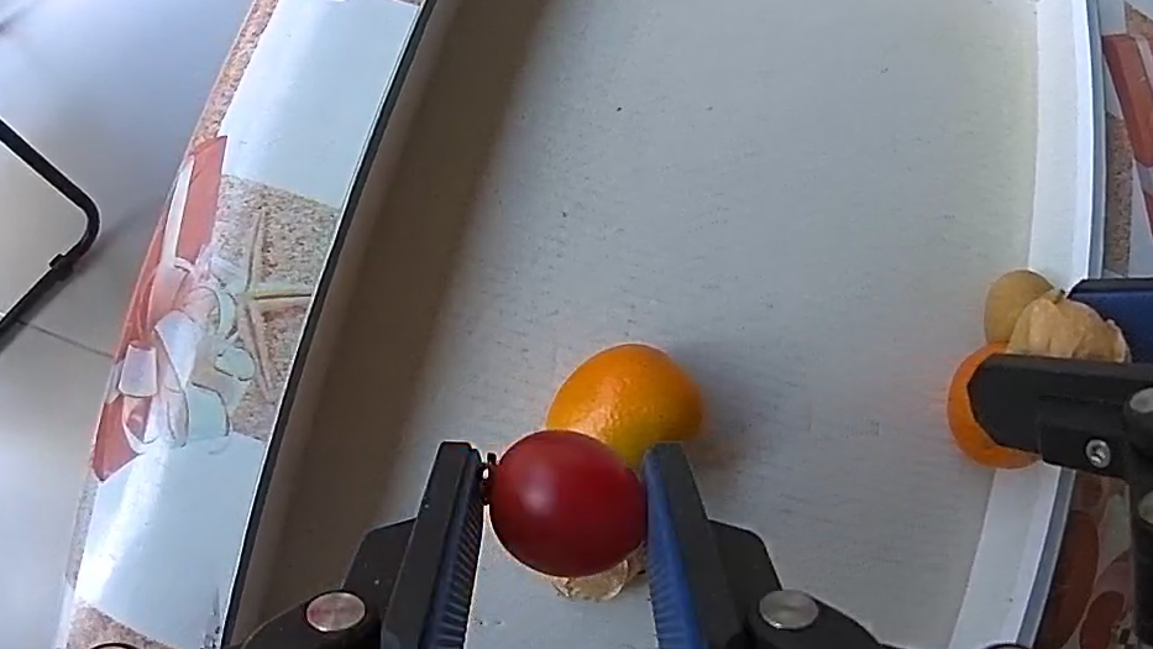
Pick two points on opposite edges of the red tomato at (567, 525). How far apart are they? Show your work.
Real size ≈ 2.2 cm
Edges: (567, 432), (567, 576)
Size in the image = 576 − 432 = 144 px
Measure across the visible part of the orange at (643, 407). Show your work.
Real size ≈ 3.3 cm
Edges: (571, 373), (696, 432)
Size in the image = √((696 − 571)² + (432 − 373)²) = 138 px
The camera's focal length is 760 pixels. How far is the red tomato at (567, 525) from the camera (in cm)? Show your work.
Depth = focal length × real size ÷ size in the image = 760 × 2.2 ÷ 144 = 11.6 cm
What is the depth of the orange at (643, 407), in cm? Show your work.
Depth = focal length × real size ÷ size in the image = 760 × 3.3 ÷ 138 = 18.2 cm
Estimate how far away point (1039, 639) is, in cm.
20.1
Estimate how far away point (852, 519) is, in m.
0.200
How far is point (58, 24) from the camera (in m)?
0.785
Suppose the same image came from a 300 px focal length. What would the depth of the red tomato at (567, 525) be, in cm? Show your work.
Depth = focal length × real size ÷ size in the image = 300 × 2.2 ÷ 144 = 4.6 cm
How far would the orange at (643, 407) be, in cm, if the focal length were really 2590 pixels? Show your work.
Depth = focal length × real size ÷ size in the image = 2590 × 3.3 ÷ 138 = 61.9 cm
